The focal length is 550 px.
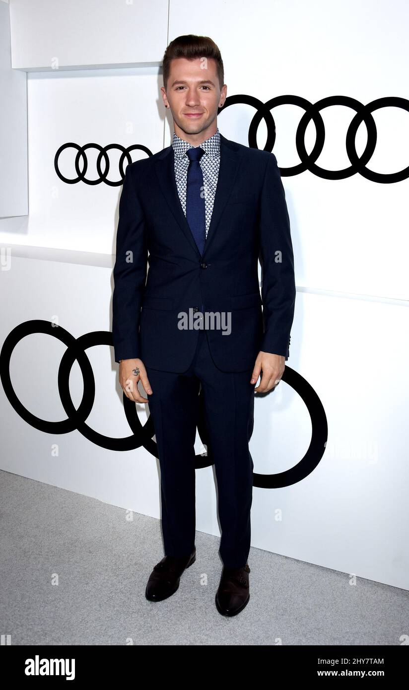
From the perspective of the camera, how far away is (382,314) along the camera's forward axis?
2.00m

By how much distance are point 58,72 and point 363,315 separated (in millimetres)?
1892

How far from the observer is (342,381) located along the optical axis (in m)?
2.12

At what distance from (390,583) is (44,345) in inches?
72.5

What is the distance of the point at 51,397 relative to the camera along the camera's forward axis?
8.90ft

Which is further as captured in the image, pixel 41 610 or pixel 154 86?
pixel 154 86

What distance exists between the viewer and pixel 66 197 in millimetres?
2816

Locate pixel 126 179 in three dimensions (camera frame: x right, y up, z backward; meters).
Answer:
(-0.26, 0.56, -1.87)

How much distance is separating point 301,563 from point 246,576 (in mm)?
337

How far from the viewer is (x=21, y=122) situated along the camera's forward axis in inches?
108

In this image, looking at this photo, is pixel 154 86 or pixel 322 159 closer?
pixel 322 159

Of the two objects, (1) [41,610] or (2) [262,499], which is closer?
(1) [41,610]

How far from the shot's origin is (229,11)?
2.09 meters

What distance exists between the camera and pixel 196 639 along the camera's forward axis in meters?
1.86

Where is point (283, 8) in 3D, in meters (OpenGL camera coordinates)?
(0.29, 1.23, -2.01)

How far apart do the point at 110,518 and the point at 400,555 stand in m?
1.26

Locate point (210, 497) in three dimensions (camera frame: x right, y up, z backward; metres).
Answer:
(0.02, -0.67, -2.41)

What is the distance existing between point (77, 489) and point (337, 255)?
168 centimetres

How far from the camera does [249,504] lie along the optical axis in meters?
2.01

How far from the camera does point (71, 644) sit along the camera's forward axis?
5.97 feet

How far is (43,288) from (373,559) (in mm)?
1864
